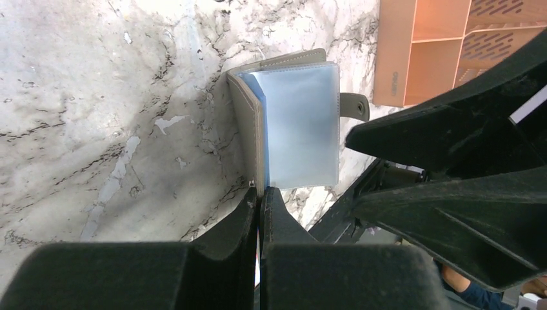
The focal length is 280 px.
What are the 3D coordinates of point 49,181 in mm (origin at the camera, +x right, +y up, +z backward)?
(-94, -9, -115)

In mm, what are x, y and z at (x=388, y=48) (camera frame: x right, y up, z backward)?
(144, 141, -356)

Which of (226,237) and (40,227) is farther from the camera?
(40,227)

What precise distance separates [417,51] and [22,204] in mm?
432

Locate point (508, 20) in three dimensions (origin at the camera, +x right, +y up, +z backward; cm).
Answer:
(41.6, 24.6, -49.6)

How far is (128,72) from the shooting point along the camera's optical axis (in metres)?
0.130

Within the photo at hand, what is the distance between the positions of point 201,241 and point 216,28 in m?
0.132

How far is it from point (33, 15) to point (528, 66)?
0.216 metres

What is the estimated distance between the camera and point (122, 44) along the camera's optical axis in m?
0.125

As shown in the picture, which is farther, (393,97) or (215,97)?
(393,97)

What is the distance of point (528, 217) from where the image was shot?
0.113 m

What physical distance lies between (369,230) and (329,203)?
0.207 metres

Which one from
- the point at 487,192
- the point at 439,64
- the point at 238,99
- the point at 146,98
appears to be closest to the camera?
the point at 487,192

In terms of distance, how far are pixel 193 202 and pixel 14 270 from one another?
3.41 inches

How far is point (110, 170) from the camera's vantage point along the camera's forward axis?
134 mm

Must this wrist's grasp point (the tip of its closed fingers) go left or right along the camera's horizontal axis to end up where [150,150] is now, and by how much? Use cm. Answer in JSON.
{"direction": "left", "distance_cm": 5.9}

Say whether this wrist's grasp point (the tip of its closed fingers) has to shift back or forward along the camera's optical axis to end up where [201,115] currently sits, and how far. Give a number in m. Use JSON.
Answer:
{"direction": "forward", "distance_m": 0.020}

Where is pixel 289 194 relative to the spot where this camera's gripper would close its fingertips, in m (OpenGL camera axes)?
(0.020, -0.017, -0.122)

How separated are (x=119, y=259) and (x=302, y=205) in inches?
10.73

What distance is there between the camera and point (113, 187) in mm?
137

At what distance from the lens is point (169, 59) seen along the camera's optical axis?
0.145m

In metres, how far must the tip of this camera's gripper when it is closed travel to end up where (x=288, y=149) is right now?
0.060

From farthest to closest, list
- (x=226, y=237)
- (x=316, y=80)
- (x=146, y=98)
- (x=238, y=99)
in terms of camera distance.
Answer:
(x=316, y=80), (x=238, y=99), (x=146, y=98), (x=226, y=237)

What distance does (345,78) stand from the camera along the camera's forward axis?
12.26 inches

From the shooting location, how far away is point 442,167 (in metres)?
0.183

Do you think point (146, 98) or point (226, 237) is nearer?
point (226, 237)

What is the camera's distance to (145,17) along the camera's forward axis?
5.14 inches
